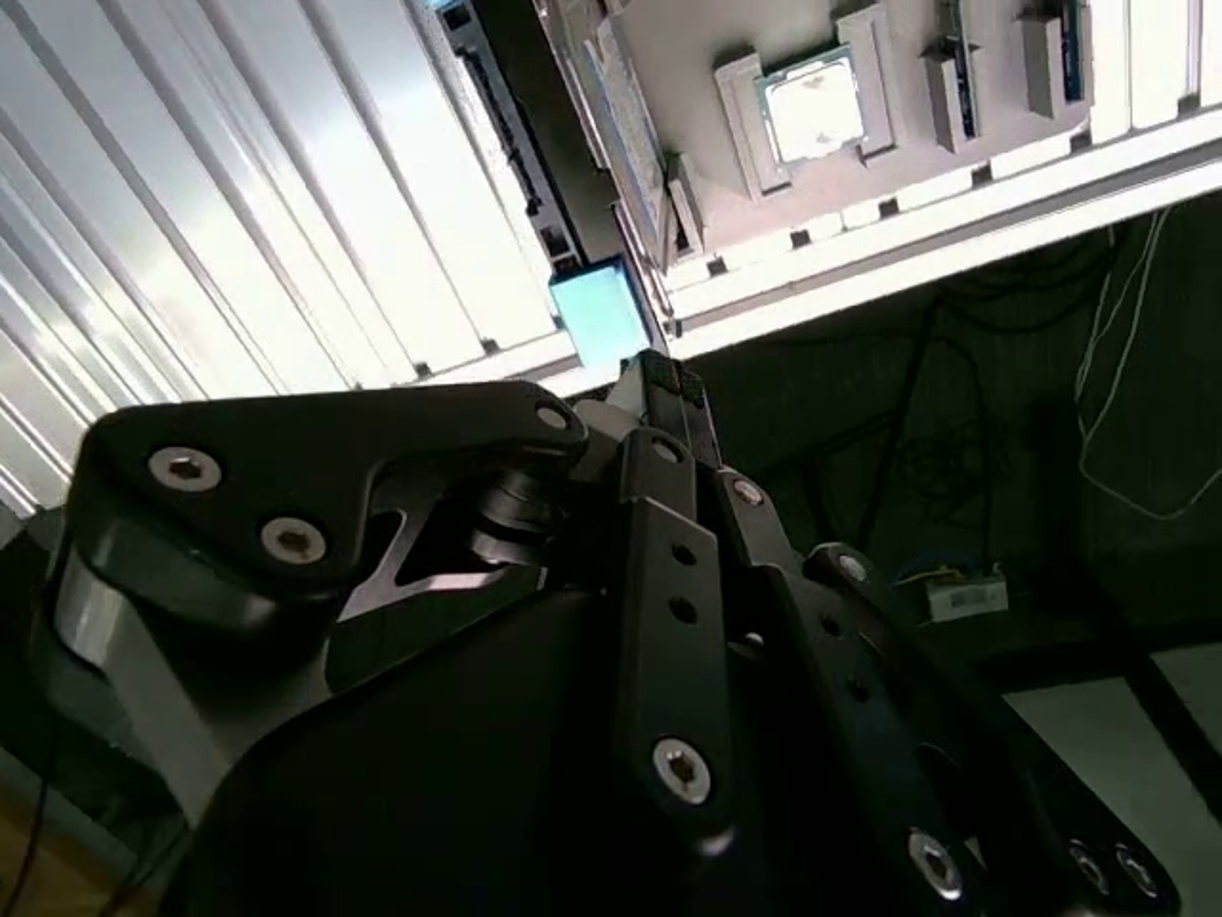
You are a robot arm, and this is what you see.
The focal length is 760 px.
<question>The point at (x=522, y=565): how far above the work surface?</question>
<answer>roughly 26.3 centimeters</answer>
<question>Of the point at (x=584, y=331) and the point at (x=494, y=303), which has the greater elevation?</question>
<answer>the point at (x=584, y=331)</answer>
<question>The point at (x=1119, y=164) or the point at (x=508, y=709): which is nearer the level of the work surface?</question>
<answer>the point at (x=1119, y=164)</answer>
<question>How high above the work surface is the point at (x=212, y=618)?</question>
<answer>roughly 30.0 centimeters</answer>
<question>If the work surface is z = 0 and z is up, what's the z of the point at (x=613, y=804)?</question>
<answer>roughly 31.1 centimeters</answer>
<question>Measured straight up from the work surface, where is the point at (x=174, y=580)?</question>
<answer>roughly 29.9 centimeters</answer>
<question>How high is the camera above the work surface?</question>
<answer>roughly 34.6 centimeters</answer>
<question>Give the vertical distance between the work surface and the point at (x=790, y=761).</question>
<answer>roughly 29.7 centimeters</answer>
